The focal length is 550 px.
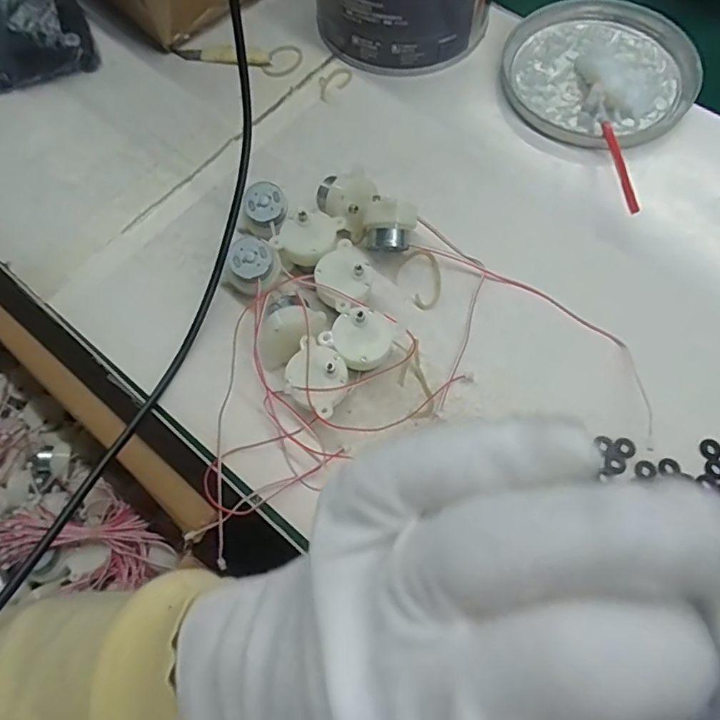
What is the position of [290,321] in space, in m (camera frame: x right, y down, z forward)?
(-0.036, -0.020, 0.290)

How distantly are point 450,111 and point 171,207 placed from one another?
20.0 centimetres

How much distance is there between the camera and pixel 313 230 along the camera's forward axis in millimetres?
321

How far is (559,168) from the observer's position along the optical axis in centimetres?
36.1

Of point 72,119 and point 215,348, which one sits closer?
point 215,348

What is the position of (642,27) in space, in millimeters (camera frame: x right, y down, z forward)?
(206, -242, 403)

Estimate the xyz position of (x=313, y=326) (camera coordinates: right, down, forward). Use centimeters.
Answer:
(-2.4, -1.8, 29.0)

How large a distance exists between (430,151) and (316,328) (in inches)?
6.42

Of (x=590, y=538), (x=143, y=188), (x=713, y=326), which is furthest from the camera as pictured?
(x=143, y=188)

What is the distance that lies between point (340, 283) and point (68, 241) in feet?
0.607

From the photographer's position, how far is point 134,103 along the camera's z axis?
397 mm

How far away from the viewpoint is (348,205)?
1.058ft

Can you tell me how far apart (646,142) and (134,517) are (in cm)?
45.8

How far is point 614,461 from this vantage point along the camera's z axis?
28.6cm

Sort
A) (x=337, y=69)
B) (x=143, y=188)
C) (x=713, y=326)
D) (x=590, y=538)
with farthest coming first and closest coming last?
(x=337, y=69), (x=143, y=188), (x=713, y=326), (x=590, y=538)

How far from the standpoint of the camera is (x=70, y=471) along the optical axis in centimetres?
46.8

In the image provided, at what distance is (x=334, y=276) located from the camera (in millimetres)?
307

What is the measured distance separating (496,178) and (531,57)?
10.9 cm

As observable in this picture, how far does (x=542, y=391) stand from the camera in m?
0.299

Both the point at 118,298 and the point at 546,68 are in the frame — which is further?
the point at 546,68

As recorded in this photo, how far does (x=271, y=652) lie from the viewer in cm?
15.7

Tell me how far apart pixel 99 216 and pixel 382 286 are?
0.623 feet

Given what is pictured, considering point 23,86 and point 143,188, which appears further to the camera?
point 23,86
